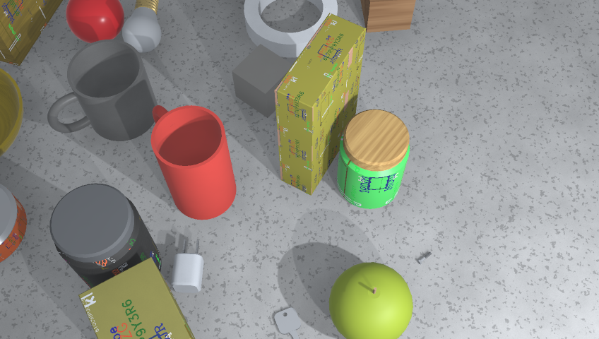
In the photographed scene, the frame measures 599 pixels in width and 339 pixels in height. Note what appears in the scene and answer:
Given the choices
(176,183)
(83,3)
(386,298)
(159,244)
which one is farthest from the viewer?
(83,3)

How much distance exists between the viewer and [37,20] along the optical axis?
2.536 ft

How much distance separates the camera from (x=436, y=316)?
624 millimetres

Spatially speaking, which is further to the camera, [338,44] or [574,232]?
[574,232]

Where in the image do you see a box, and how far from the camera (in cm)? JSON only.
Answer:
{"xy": [318, 102], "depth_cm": 54.6}

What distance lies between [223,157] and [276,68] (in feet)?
0.488

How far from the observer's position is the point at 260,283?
0.641 m

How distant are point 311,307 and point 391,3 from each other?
1.150ft

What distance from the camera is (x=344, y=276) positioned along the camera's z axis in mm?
585

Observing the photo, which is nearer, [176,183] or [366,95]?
[176,183]

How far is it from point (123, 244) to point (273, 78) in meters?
0.249

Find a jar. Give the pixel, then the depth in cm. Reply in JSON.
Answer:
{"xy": [372, 158], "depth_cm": 59.6}

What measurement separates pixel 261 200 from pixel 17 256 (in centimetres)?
24.8

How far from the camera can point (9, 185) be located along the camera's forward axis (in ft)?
2.274

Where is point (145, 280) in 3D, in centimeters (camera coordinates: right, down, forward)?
(-12.6, 9.1, 54.3)

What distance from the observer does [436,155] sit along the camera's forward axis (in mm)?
706

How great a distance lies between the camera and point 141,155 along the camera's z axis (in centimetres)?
70.9

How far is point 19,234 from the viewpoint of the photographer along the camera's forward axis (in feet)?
2.137

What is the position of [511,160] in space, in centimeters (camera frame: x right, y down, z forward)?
(22.5, -0.9, 70.2)
